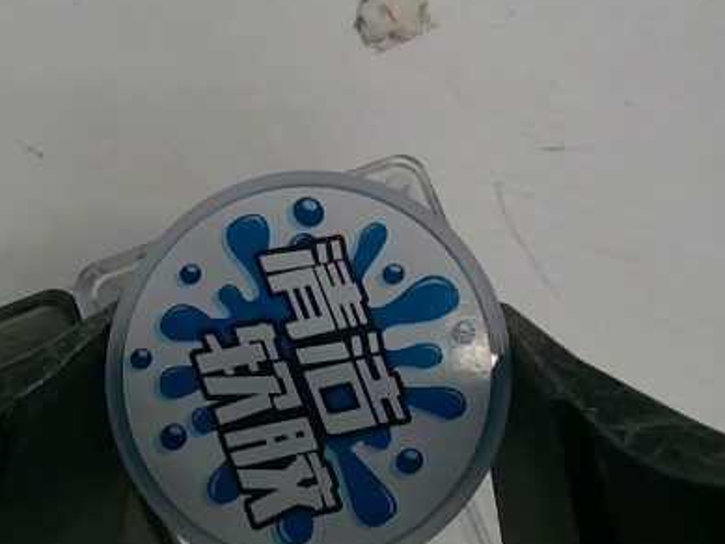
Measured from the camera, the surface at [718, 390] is 0.231 meters away.
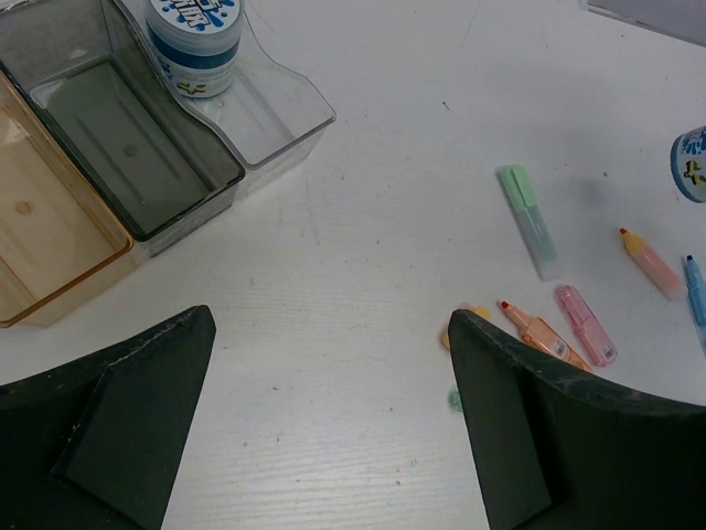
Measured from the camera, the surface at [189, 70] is 0.306 meters away.
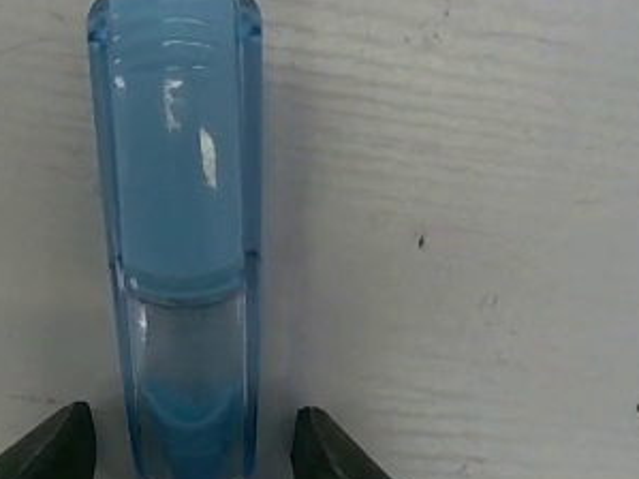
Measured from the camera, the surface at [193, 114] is 0.128 meters away.
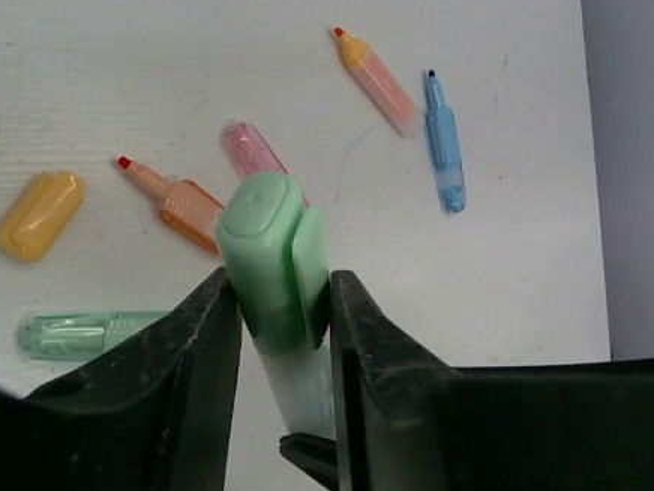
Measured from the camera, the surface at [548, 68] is 0.597 meters away.
